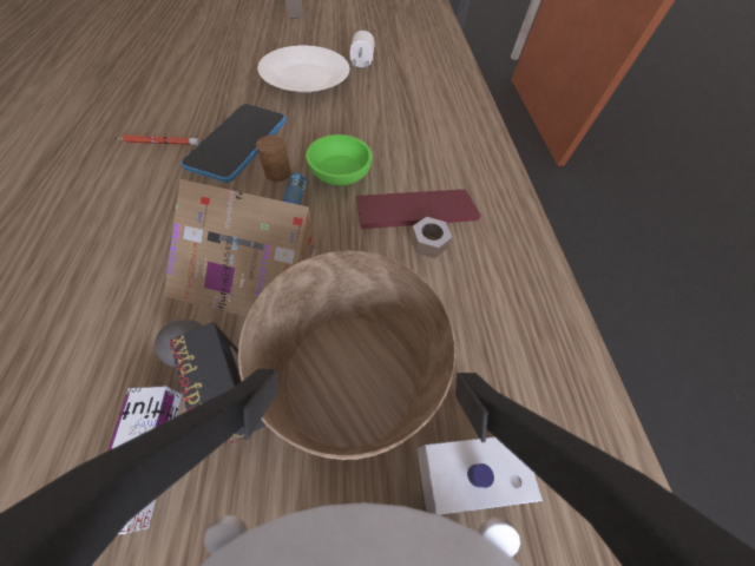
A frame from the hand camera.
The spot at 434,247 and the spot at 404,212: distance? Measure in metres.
0.07
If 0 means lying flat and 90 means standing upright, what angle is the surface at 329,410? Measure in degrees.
0
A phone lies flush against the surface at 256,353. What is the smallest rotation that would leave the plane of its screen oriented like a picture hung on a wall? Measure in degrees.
3
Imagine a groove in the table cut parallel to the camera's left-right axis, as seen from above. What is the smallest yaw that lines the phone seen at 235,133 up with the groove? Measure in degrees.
70
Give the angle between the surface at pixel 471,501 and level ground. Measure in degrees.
0
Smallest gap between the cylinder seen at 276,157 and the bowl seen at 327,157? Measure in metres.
0.02
